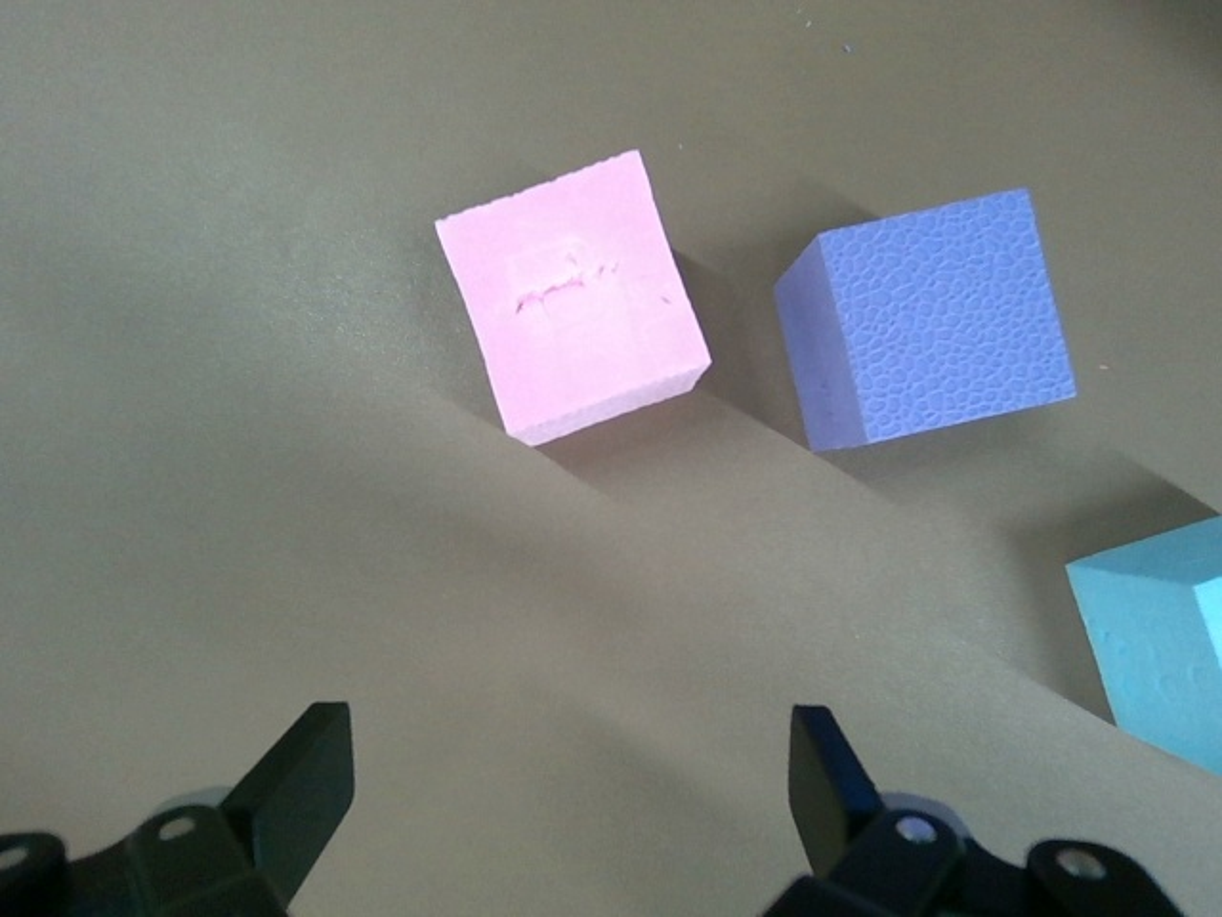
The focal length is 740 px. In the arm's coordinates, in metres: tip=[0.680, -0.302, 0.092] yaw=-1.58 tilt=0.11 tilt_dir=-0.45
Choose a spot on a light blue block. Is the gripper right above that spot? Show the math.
Light blue block: at (1148, 593)
Where the gripper would land: (575, 648)
Gap right in the picture ~ 0.176 m
Gap up in the picture ~ 0.023 m
Picture right, in the arm's axes = (cos(yaw), sin(yaw)) = (cos(-1.58), sin(-1.58)) = (-0.009, -1.000)
Picture up, in the arm's axes = (-sin(yaw), cos(yaw)) = (1.000, -0.009)
Move = gap right * picture right + gap up * picture up = 0.176 * (-0.009, -1.000) + 0.023 * (1.000, -0.009) = (0.021, -0.176) m
New position = tip + move = (0.680, -0.302) + (0.021, -0.176) = (0.701, -0.478) m
Length of the move = sqrt(0.021**2 + (-0.176)**2) = 0.177 m
Lined up (within 0.02 m)? 0.177 >= 0.02, so no
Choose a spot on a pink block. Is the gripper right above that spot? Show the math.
Pink block: at (583, 319)
Where the gripper would land: (575, 648)
Gap right in the picture ~ 0.004 m
Gap up in the picture ~ 0.103 m
Picture right, in the arm's axes = (cos(yaw), sin(yaw)) = (cos(-1.58), sin(-1.58)) = (-0.009, -1.000)
Picture up, in the arm's axes = (-sin(yaw), cos(yaw)) = (1.000, -0.009)
Move = gap right * picture right + gap up * picture up = 0.004 * (-0.009, -1.000) + 0.103 * (1.000, -0.009) = (0.103, -0.005) m
New position = tip + move = (0.680, -0.302) + (0.103, -0.005) = (0.783, -0.307) m
Length of the move = sqrt(0.103**2 + (-0.005)**2) = 0.103 m
Lined up (within 0.02 m)? 0.103 >= 0.02, so no
